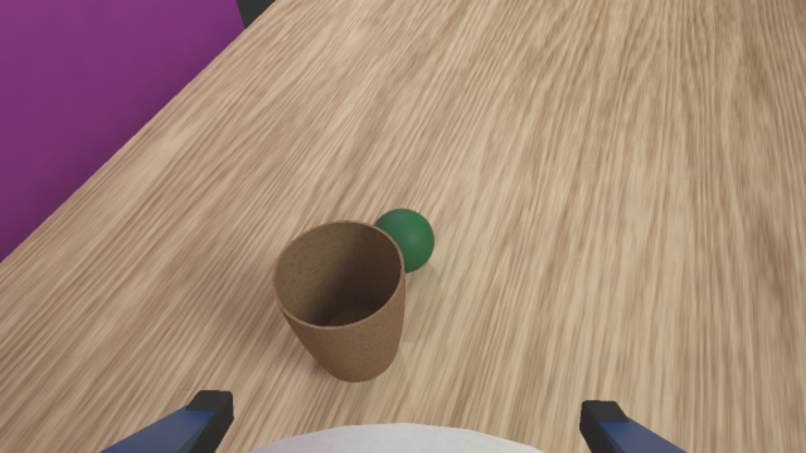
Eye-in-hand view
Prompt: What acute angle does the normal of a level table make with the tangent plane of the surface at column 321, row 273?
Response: approx. 6°

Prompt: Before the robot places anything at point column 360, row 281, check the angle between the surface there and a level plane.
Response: approx. 82°

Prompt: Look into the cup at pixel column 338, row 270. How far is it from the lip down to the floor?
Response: approx. 3.0 in

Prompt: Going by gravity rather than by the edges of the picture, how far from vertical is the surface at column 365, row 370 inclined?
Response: approx. 9°

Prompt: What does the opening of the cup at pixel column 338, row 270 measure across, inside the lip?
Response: approx. 2.5 in

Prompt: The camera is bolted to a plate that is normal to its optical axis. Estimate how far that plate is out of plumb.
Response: approx. 49°

